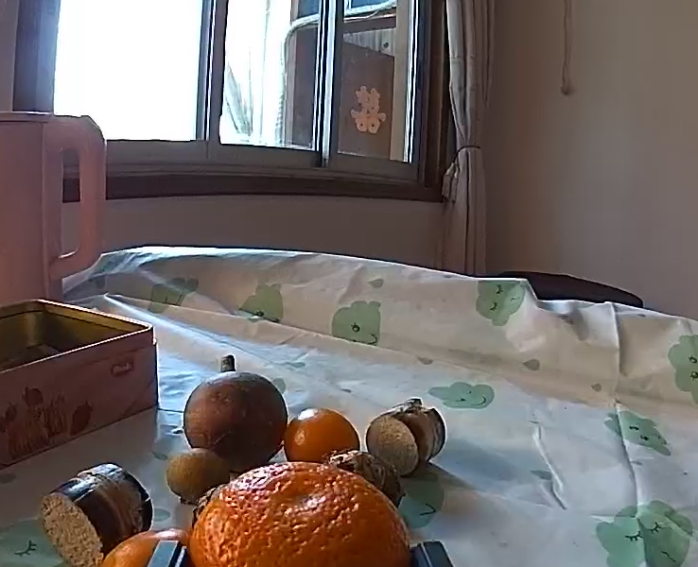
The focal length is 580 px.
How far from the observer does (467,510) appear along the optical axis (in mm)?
243

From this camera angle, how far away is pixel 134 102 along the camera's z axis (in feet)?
4.880

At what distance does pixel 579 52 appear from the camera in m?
2.395

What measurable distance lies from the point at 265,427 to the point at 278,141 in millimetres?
1790

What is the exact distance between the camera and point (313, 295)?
522 mm

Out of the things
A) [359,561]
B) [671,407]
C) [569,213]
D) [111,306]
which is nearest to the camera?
[359,561]

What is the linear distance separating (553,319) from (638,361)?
78 millimetres

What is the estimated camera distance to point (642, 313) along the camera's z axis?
0.463 meters

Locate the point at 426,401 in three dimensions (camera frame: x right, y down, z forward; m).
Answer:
(0.051, 0.077, 0.376)

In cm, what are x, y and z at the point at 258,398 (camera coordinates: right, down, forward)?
(-4.1, 5.2, 25.9)

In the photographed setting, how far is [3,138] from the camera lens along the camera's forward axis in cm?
48.4

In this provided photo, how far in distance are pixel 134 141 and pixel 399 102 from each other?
1317mm

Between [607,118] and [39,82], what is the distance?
2.214 m

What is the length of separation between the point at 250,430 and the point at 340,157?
1.938 meters

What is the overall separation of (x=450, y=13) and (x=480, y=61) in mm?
246

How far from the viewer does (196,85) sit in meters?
1.633

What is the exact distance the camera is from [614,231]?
7.846 ft

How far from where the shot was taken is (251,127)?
183.7 centimetres

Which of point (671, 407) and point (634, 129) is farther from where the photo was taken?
point (634, 129)

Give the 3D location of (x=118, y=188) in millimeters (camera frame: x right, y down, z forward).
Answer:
(-568, -258, 1374)

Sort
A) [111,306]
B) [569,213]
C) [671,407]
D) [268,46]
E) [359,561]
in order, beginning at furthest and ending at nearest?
[569,213] → [268,46] → [111,306] → [671,407] → [359,561]

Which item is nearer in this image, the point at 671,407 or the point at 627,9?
the point at 671,407
